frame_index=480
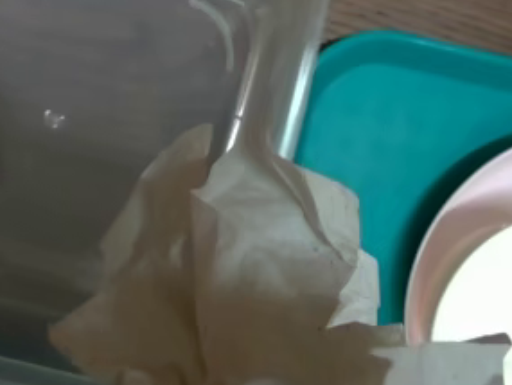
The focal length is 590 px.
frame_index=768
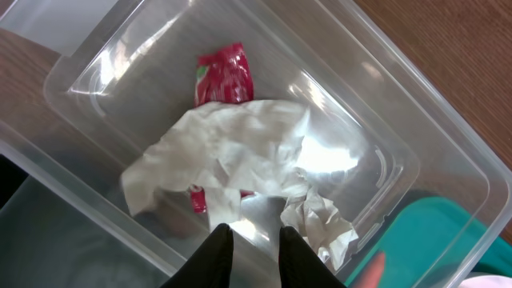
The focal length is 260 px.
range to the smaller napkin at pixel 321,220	21.6 cm.
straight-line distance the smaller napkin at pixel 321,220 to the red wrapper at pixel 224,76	14.2 cm.
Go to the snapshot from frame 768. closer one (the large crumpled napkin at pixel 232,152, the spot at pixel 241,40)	The large crumpled napkin at pixel 232,152.
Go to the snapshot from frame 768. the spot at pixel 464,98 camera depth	27.0 cm.
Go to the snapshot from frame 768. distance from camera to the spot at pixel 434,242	28.2 cm.
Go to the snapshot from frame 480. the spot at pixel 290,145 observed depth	19.7 cm.
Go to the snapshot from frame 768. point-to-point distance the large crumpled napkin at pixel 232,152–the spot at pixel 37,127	18.1 cm.
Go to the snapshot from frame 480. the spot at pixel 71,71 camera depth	28.5 cm.
